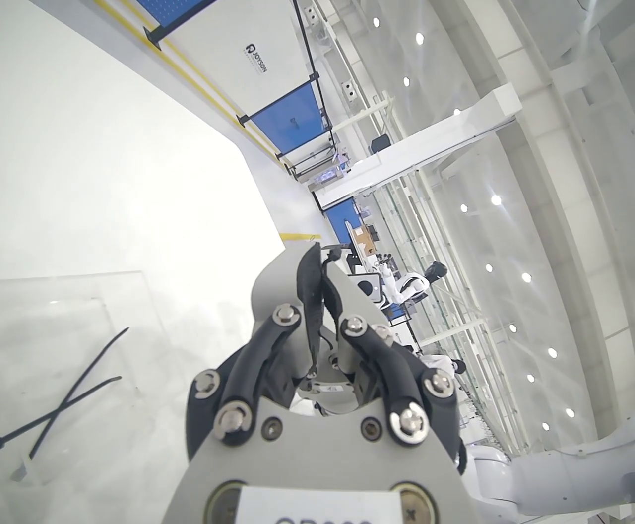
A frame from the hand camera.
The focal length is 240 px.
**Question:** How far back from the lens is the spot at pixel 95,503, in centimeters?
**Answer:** ~11.8 cm

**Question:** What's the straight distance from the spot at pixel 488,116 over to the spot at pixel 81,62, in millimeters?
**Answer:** ~4333 mm

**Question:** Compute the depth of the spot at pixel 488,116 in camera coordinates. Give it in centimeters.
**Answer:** ~318.6 cm

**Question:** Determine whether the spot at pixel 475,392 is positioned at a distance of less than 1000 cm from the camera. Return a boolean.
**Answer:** True

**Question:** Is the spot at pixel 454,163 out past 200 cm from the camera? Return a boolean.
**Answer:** True

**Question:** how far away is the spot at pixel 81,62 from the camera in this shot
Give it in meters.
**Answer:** ~0.230 m

